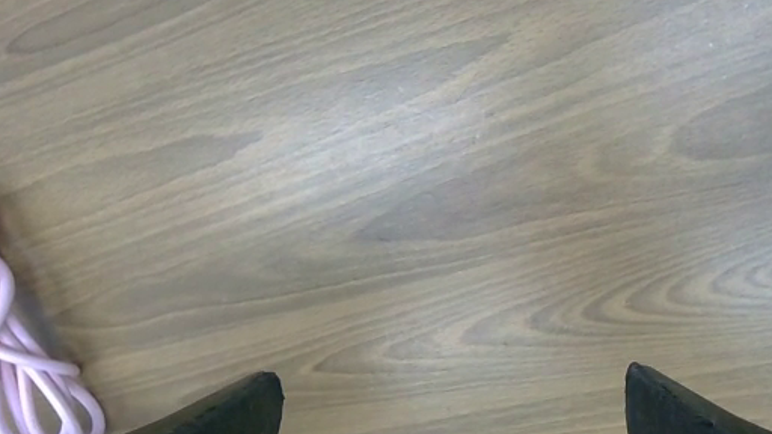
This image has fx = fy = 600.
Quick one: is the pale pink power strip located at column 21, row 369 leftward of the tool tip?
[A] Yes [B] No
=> A
